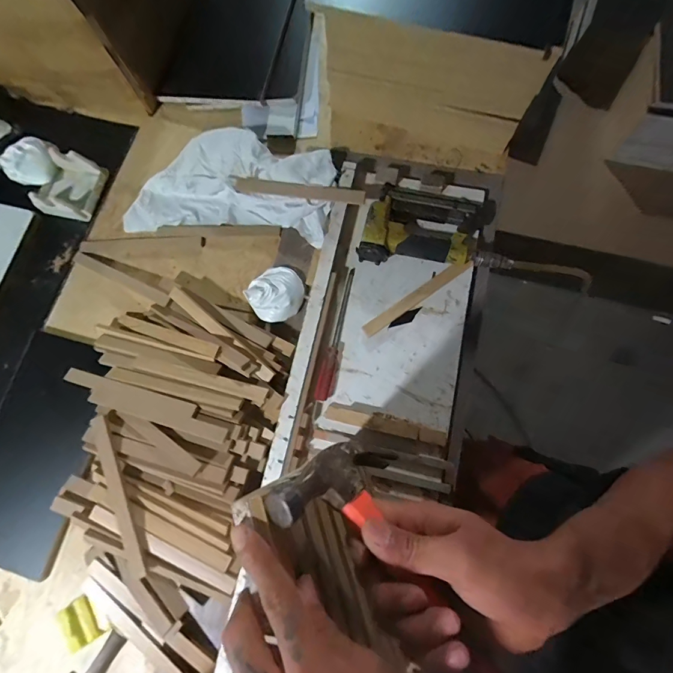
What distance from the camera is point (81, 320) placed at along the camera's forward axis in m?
0.678

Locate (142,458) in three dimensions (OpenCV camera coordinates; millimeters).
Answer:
(-287, 181, 546)

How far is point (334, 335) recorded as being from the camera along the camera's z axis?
0.601m

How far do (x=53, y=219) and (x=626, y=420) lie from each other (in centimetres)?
170.3

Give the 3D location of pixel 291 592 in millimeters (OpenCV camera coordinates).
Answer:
(-25, 141, 203)

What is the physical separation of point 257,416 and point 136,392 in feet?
0.638

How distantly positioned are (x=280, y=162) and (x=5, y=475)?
0.686m

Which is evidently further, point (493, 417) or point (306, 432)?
point (493, 417)

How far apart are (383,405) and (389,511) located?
0.331 meters

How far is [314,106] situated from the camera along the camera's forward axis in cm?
75.7

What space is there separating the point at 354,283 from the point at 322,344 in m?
0.123

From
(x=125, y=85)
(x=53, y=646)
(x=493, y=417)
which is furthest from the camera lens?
(x=493, y=417)

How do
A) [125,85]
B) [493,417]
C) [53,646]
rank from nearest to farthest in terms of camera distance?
[53,646], [125,85], [493,417]

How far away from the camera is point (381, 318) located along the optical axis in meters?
0.600

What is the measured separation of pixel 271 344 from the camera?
1.967 ft

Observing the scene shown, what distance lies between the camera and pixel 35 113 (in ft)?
2.596

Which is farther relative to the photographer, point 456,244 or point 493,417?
point 493,417

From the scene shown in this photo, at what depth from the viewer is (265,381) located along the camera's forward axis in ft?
1.869

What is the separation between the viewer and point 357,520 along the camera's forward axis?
0.239m

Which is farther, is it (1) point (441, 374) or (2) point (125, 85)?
(2) point (125, 85)

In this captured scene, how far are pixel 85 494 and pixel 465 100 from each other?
0.930 metres

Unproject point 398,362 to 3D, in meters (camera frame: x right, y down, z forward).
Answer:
(0.100, 0.041, 0.594)

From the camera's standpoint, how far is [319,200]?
2.124ft
